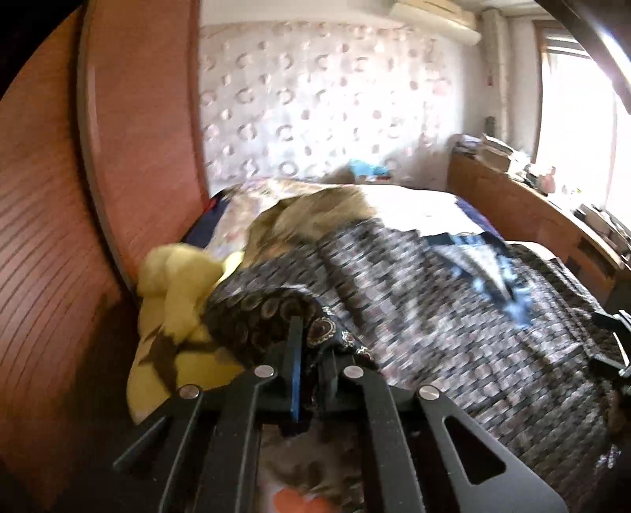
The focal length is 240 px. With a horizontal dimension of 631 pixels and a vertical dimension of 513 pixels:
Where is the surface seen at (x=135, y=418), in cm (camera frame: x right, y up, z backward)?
(-23.5, -20.8, -21.5)

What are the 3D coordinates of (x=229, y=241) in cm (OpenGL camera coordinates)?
(-24.9, 7.4, -73.5)

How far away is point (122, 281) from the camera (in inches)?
19.70

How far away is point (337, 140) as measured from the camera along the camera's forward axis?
5.814 feet

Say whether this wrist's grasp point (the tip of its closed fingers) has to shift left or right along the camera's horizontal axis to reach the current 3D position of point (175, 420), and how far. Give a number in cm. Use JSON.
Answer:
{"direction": "left", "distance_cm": 3.9}

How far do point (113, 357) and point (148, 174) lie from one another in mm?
528

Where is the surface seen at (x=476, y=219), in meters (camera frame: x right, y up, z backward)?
(0.923, 0.252, -1.091)

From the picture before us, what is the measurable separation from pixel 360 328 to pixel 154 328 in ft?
1.07

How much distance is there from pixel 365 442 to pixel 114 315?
0.65m

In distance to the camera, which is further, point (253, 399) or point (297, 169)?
point (297, 169)

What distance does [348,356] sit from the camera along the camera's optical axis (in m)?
0.10

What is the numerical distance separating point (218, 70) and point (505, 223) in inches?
96.80

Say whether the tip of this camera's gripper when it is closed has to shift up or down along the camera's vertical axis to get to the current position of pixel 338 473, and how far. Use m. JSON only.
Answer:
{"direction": "down", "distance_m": 0.108}

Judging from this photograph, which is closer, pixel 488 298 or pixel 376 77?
pixel 488 298

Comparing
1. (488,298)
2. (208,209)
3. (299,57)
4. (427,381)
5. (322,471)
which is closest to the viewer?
(322,471)

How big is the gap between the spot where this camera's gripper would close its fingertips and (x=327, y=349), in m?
0.03

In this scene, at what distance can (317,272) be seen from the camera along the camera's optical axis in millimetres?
250

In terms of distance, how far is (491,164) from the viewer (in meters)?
1.40

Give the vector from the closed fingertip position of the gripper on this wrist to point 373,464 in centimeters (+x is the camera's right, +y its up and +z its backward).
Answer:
(1.6, -1.3, 8.8)

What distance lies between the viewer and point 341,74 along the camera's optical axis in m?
1.44

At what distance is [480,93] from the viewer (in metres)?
1.44

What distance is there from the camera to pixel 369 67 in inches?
55.14

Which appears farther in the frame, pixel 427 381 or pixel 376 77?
pixel 376 77

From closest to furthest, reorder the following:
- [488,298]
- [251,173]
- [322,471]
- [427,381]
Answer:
1. [322,471]
2. [427,381]
3. [488,298]
4. [251,173]

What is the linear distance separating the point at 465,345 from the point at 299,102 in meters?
1.91

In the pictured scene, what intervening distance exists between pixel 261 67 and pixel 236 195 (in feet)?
3.90

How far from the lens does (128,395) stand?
22.9cm
